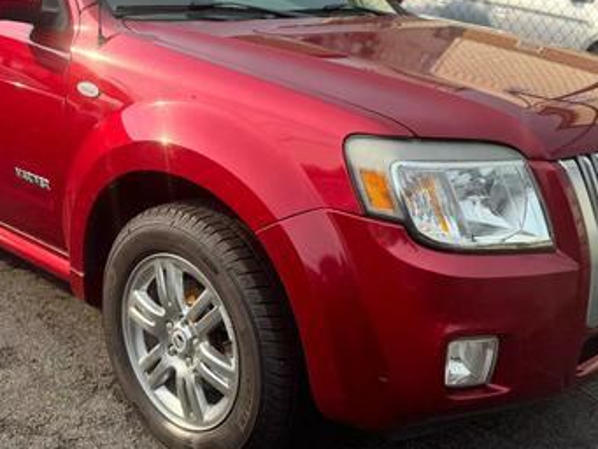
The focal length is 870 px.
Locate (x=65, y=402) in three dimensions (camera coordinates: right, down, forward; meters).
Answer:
(-0.83, 0.63, 3.04)

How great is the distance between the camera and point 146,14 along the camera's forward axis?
9.79 feet

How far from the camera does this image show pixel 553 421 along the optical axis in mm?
3096

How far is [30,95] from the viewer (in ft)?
9.91

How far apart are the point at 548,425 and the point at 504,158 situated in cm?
124

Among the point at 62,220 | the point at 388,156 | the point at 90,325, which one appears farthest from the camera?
the point at 90,325

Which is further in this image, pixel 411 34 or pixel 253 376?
pixel 411 34

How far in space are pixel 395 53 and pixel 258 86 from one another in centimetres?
59

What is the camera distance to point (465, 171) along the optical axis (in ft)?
7.27

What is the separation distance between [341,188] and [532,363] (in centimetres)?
68

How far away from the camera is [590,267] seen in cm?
230

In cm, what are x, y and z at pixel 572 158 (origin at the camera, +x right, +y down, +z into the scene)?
(72, -17, 234)

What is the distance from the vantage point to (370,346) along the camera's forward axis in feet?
7.28

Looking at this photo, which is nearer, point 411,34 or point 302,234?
point 302,234

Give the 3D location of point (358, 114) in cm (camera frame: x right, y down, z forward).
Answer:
(15, -28, 223)

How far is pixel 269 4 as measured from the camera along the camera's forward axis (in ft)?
11.0

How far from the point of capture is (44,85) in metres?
2.96

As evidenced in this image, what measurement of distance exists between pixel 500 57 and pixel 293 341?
127cm

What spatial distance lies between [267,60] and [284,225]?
0.57 meters

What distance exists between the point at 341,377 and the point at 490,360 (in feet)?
1.25

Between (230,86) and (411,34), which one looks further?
(411,34)

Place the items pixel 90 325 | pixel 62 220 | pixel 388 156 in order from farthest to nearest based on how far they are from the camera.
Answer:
pixel 90 325
pixel 62 220
pixel 388 156

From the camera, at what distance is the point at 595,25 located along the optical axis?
901cm
